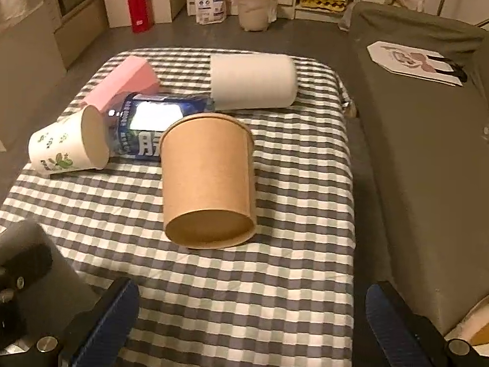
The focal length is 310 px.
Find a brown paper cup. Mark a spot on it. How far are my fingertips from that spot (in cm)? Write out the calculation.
Where the fingertips would meet: pixel (257, 280), depth ≈ 12.9 cm
Brown paper cup: pixel (205, 150), depth ≈ 23.3 cm
Forward = object depth - fingertip depth = 23.3 - 12.9 = 10.4 cm
Right of the fingertips ≈ -3.9 cm
Down from the fingertips ≈ -7.2 cm
Distance = sqrt(forward^2 + right^2 + down^2) = sqrt(10.4^2 + (-3.9)^2 + (-7.2)^2) = 13.2 cm
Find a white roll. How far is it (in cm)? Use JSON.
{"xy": [258, 80], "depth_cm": 33.6}
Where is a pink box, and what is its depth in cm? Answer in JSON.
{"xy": [134, 76], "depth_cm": 34.4}
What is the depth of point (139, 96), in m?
0.290
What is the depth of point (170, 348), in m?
0.212
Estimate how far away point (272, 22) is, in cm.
173.1
